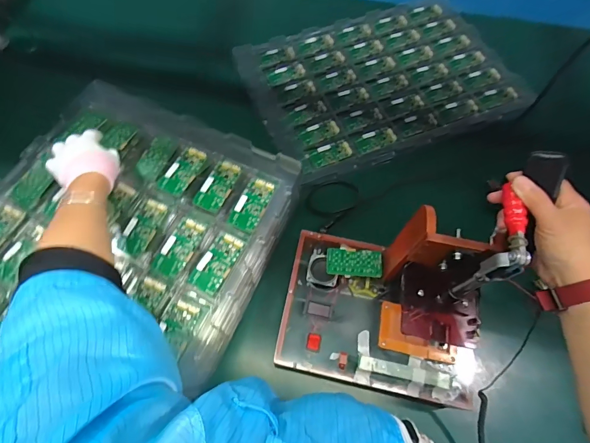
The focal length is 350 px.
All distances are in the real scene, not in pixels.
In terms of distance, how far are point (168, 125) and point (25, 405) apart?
1.832ft

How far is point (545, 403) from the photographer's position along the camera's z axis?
1.982 feet

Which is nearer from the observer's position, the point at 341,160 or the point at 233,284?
the point at 233,284

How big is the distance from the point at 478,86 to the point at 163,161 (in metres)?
0.781

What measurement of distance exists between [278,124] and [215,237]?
38.2 centimetres

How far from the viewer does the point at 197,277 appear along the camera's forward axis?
529mm

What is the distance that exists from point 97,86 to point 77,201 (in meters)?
0.351

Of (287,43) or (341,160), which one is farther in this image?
(287,43)

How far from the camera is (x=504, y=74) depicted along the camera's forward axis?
0.883 metres

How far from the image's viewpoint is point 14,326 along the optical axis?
269mm

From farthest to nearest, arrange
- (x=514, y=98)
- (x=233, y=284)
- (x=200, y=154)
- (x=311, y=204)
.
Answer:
(x=514, y=98) → (x=311, y=204) → (x=200, y=154) → (x=233, y=284)

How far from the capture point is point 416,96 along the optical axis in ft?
2.798

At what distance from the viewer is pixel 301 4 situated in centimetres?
103.6

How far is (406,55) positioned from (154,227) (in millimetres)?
774

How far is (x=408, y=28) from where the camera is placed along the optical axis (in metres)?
0.968

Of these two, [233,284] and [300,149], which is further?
[300,149]

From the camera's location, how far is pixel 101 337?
26.1cm

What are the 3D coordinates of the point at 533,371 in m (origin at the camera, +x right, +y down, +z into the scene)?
(0.415, 0.260, 0.625)

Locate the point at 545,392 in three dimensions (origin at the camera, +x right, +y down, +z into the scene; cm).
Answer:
(42.0, 28.7, 60.5)

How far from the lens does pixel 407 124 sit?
0.833 metres

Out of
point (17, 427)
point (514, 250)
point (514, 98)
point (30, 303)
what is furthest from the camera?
point (514, 98)

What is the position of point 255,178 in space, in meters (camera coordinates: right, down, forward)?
(-0.070, -0.075, 0.598)

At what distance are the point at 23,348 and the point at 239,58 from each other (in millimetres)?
832
